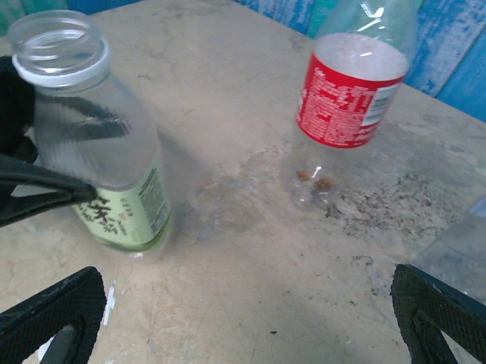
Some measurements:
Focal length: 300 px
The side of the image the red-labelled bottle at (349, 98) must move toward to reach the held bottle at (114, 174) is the left.
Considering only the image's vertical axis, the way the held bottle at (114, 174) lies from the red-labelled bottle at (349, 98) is down.
